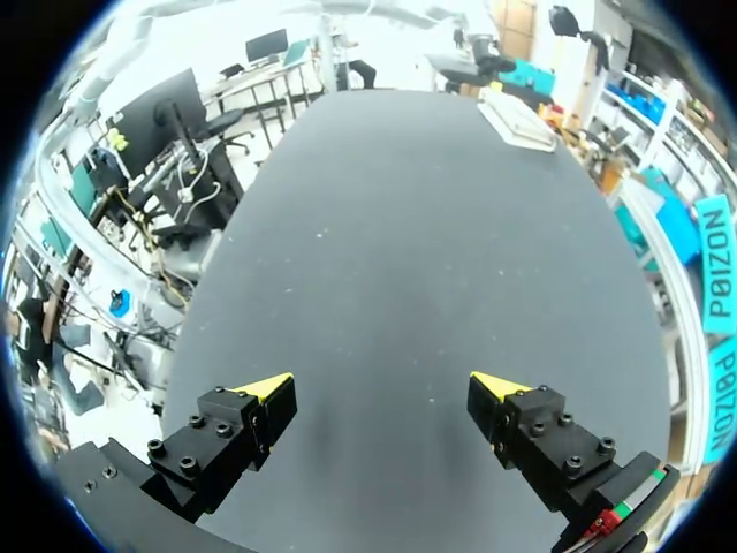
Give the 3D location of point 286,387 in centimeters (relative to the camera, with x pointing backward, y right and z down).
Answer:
(-10.1, -4.4, 4.7)

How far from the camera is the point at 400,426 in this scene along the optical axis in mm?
171

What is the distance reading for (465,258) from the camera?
249 millimetres

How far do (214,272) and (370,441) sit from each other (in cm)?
25.0

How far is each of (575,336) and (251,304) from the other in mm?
346

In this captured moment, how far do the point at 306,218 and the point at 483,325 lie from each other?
23.1 cm

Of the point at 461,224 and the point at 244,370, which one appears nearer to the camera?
the point at 244,370

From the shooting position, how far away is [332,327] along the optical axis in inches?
8.38

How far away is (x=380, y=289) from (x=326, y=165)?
0.236 metres

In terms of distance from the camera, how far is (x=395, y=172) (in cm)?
32.5

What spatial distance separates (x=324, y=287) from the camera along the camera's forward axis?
23.3 centimetres

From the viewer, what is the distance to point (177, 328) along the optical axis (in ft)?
2.667

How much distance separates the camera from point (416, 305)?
223 mm

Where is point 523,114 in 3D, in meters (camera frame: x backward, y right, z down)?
(-0.390, 0.329, -0.400)

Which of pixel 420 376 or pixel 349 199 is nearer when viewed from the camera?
pixel 420 376

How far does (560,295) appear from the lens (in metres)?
0.226

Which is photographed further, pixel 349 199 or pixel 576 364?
pixel 349 199
